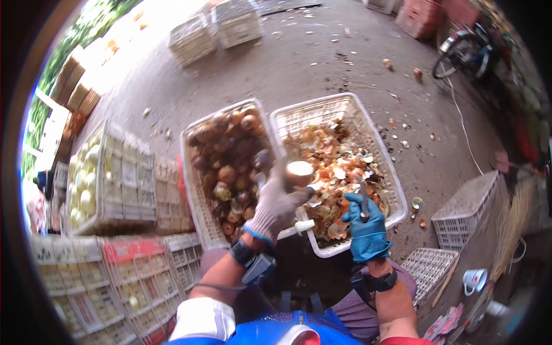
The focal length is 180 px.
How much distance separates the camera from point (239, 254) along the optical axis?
0.28 meters

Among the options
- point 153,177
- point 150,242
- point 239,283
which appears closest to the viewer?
point 239,283

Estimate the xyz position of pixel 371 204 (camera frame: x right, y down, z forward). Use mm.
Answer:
(154, 51, 314)

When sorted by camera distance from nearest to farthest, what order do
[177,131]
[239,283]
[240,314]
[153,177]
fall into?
[239,283] → [240,314] → [153,177] → [177,131]

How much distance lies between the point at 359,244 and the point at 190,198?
53.9cm

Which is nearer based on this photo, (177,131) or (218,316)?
(218,316)

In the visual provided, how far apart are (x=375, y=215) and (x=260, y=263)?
0.736 feet

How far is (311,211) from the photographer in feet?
1.75

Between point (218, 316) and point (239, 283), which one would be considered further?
point (239, 283)

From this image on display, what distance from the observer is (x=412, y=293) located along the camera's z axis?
0.28 m

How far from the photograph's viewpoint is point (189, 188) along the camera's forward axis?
1.820 ft

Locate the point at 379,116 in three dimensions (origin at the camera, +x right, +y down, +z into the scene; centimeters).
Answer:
(52.1, -36.5, 91.0)

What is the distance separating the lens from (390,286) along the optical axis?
0.25 m

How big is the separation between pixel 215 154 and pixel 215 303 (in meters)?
0.56

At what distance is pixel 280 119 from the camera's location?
646 millimetres

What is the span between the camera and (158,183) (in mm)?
570

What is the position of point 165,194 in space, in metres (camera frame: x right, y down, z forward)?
(-0.530, 0.068, 0.602)

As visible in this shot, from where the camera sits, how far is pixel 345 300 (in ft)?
1.35

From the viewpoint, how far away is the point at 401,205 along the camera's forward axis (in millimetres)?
520

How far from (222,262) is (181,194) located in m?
0.62

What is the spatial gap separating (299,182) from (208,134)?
426 millimetres

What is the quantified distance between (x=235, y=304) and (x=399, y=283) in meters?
0.40

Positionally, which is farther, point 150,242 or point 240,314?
point 150,242
